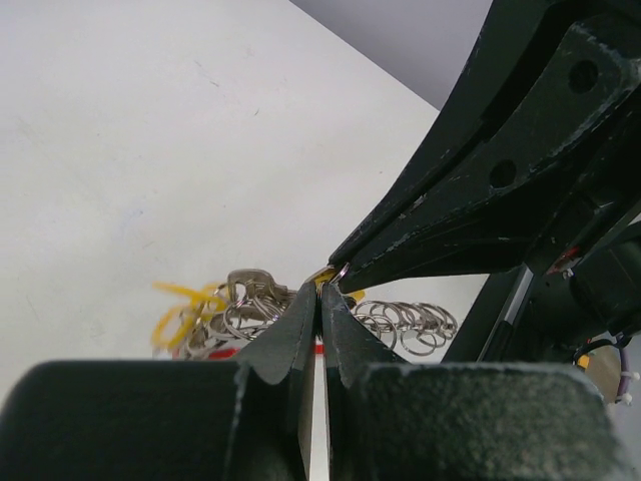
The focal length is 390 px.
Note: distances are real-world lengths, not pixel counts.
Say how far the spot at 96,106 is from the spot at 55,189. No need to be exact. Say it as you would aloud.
Twelve centimetres.
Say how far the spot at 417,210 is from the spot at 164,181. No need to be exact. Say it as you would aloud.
Thirty-two centimetres.
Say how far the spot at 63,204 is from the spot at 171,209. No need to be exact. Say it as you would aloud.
Nine centimetres.
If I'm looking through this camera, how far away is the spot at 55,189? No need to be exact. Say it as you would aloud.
Thirty-five centimetres.
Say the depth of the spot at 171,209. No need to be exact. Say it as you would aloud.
Thirty-eight centimetres.
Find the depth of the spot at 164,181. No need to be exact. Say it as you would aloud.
Thirty-nine centimetres.
